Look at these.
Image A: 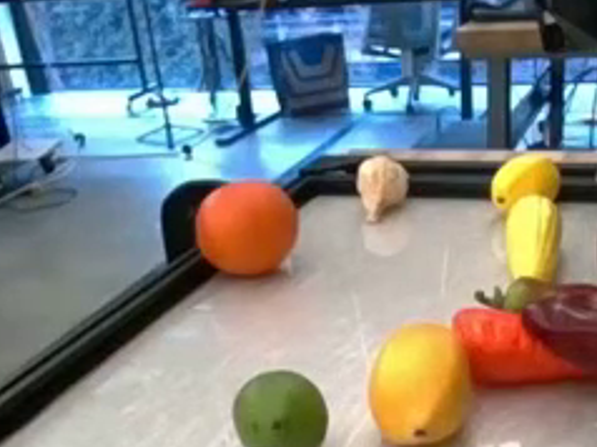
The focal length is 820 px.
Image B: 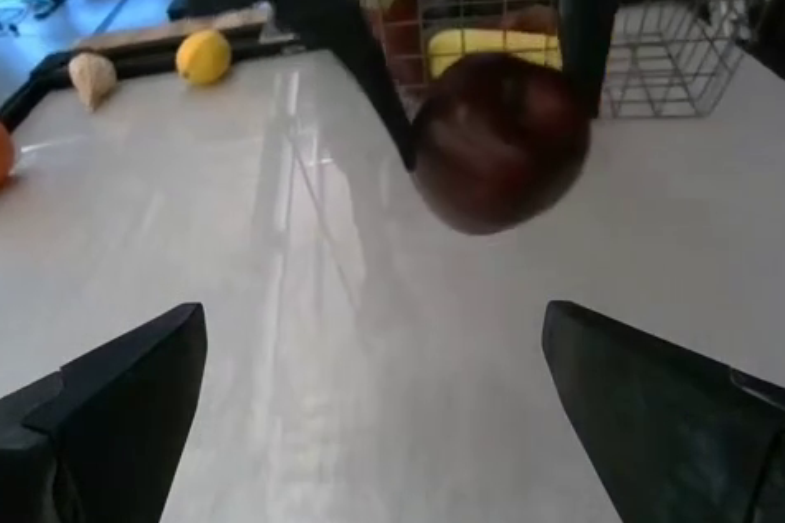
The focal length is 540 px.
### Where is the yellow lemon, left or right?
left

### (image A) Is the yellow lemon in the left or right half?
right

